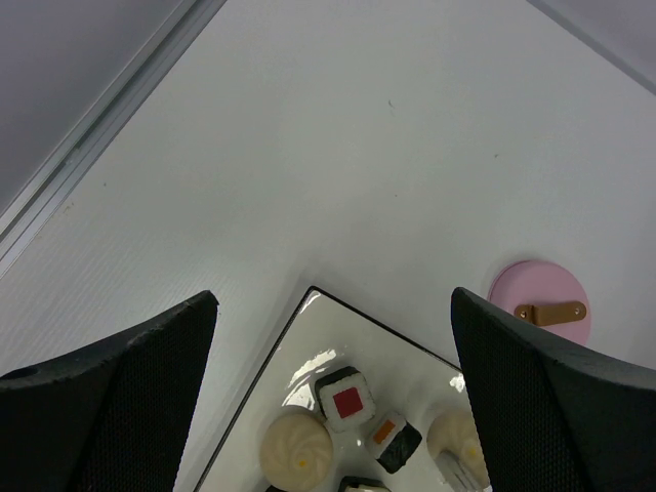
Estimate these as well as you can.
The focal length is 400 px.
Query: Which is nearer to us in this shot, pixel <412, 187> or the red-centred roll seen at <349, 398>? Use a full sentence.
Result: Measured from the camera, the closer of pixel <412, 187> and the red-centred roll seen at <349, 398> is the red-centred roll seen at <349, 398>.
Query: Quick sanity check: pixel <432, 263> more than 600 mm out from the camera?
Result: no
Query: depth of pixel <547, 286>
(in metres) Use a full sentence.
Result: Pixel <547, 286> sits 0.400 m from the camera.
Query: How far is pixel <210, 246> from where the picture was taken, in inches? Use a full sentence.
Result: In this image, the depth of pixel <210, 246> is roughly 14.1 in.
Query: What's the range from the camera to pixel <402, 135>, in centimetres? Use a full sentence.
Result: Pixel <402, 135> has a depth from the camera of 41.7 cm.
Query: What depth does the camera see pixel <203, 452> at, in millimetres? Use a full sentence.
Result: The z-distance from the camera to pixel <203, 452> is 329 mm.
